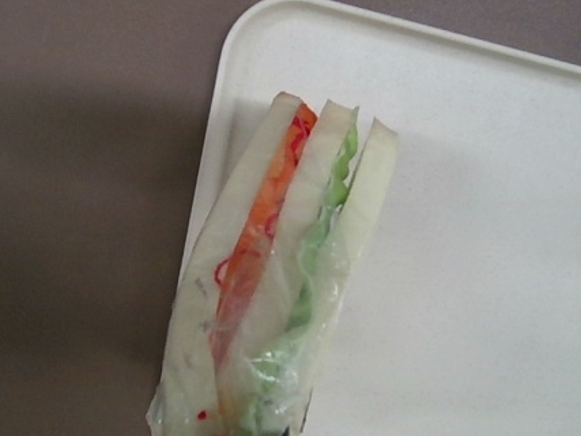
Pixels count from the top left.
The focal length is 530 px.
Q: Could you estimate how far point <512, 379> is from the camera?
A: ~285 mm.
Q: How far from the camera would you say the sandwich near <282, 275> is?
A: ~132 mm.
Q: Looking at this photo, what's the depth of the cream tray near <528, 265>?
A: ~271 mm.
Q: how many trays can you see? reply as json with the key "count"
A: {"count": 1}
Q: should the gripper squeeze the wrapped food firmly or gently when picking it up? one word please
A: gently
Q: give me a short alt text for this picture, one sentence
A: a plastic-wrapped sandwich with orange and green fillings on a pale tray.
